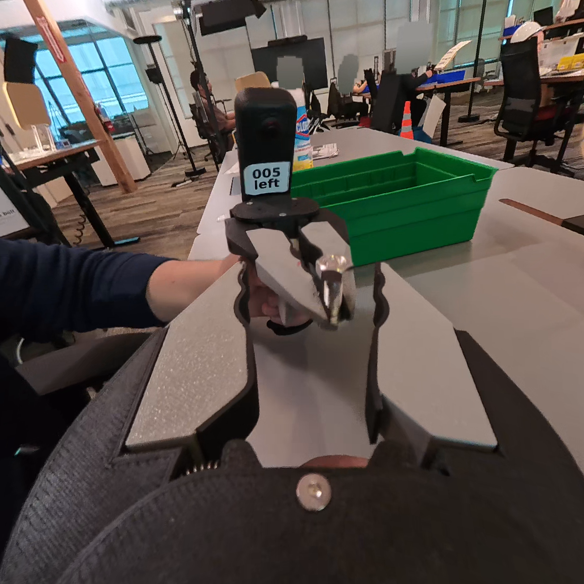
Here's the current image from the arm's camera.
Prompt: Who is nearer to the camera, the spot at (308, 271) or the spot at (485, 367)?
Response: Closer: the spot at (485, 367)

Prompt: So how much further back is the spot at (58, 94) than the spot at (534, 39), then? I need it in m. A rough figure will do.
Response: 3.34 metres, approximately.

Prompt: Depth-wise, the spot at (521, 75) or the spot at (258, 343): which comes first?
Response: It looks like the spot at (258, 343) is nearer.

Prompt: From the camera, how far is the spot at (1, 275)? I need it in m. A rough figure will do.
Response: Looks like 0.33 metres.

